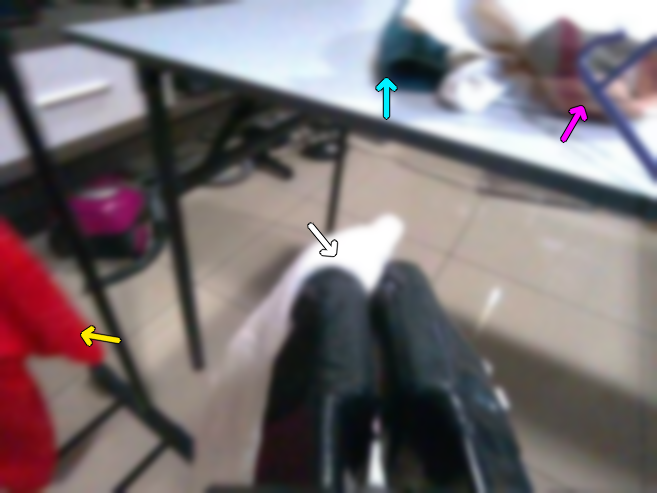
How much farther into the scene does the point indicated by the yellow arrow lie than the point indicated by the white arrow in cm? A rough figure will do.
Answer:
32 centimeters.
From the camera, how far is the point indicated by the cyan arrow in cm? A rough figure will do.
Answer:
42 centimeters.
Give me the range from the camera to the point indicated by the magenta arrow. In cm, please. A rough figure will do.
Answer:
36 centimeters.
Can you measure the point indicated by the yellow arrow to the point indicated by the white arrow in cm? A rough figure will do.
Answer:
42 centimeters.
